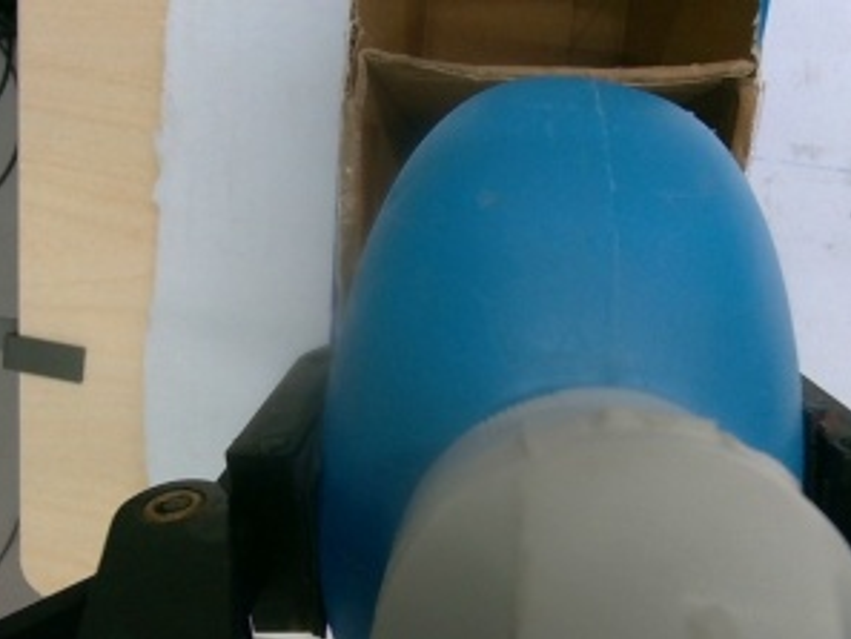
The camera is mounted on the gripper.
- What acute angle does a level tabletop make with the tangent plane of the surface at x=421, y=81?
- 87 degrees
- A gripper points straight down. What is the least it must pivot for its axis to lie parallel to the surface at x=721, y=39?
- 1 degree
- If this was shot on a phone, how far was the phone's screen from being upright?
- 81 degrees
